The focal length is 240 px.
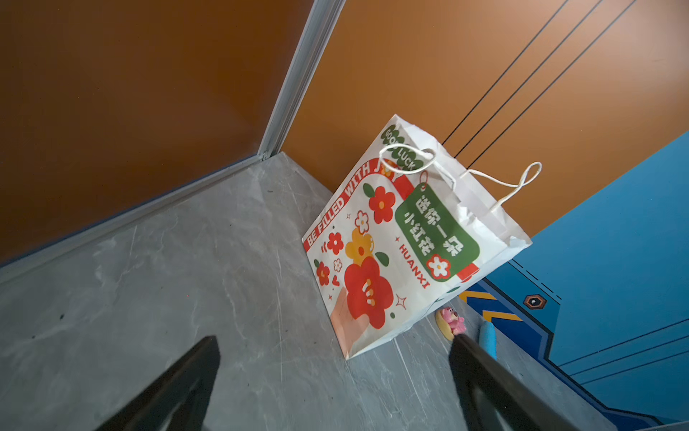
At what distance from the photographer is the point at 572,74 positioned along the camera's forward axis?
40.9 centimetres

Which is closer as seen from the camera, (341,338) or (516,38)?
(341,338)

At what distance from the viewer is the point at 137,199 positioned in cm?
35.9

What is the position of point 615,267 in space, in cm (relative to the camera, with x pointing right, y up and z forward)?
(58.1, -10.8, 50.3)

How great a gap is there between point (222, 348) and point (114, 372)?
9.7 cm

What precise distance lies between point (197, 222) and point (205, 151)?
133 mm

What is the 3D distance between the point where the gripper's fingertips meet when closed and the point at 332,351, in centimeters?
30.2

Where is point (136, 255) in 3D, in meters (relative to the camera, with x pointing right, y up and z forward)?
(-0.254, -0.053, 0.308)

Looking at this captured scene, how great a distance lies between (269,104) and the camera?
0.547 meters

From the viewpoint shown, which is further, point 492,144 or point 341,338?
point 492,144

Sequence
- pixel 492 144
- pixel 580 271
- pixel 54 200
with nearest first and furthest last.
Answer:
pixel 54 200 < pixel 492 144 < pixel 580 271

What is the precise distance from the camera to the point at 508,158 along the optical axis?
0.492 m

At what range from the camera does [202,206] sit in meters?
0.406

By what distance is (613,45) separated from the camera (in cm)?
38.0

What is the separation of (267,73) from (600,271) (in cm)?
79.1

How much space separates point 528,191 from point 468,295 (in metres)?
0.293

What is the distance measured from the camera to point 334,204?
404mm

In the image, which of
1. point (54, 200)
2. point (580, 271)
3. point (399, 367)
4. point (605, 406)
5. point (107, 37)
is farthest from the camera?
point (605, 406)

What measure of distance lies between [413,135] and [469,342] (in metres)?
0.249

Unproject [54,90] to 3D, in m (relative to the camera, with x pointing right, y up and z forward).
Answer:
(-0.250, 0.100, 0.214)

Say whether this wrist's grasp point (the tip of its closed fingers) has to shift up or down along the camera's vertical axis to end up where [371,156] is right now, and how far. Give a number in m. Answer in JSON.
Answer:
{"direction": "up", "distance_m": 0.124}

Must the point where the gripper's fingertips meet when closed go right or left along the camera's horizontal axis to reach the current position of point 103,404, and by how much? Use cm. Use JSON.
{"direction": "left", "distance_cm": 20.9}

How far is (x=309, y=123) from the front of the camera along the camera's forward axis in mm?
608

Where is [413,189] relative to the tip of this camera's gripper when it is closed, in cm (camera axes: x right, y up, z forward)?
(9.0, 7.4, 18.8)

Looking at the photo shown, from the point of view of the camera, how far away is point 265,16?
0.374 m

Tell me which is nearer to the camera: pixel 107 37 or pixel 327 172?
pixel 107 37

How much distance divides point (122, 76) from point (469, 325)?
29.25 inches
